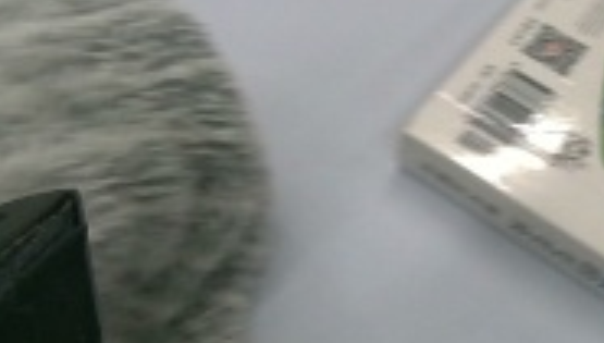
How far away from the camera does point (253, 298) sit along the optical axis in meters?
0.177

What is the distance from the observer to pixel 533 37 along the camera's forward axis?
0.194 m

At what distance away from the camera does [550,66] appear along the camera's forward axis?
189 millimetres

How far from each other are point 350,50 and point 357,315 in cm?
8.3

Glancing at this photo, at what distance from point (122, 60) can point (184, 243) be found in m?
0.038

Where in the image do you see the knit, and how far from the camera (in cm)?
(34, 158), 12.9 cm

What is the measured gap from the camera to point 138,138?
5.58 inches

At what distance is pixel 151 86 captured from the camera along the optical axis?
145mm

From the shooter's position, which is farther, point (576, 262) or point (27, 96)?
point (576, 262)

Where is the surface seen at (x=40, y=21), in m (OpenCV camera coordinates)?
(-0.048, -0.028, 0.142)

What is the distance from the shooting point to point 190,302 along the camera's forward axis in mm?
157

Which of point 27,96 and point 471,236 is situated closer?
point 27,96

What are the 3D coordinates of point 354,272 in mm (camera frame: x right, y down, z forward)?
(14, 26, 179)

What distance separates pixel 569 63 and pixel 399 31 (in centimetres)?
5.4

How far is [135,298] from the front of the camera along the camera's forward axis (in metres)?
0.140

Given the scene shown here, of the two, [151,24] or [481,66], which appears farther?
[481,66]

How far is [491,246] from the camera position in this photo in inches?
7.06

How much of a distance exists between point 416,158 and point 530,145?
3.0 centimetres
